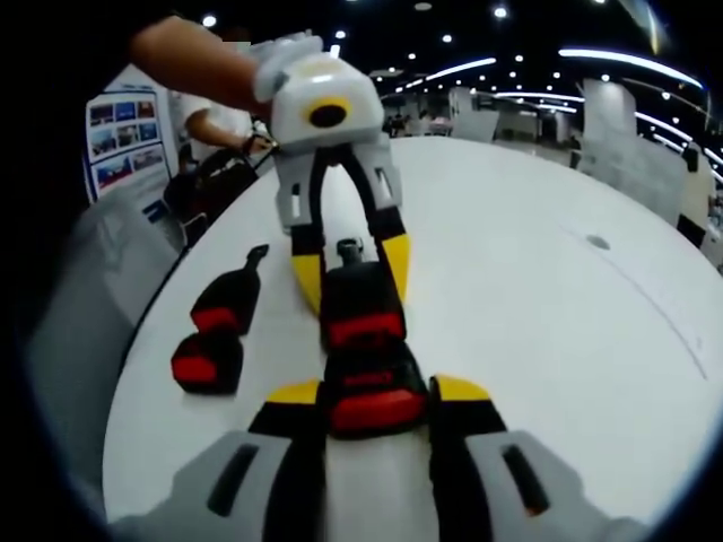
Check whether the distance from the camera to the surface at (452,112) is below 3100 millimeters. no
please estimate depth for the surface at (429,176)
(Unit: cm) roughly 47.8 centimeters
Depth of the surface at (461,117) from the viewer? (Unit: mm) roughly 1288 millimeters
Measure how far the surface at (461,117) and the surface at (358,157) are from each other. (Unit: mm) roughly 1637 millimeters
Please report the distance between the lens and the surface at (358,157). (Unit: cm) roughly 16.1 centimeters
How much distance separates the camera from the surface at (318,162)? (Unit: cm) roughly 16.0 centimeters
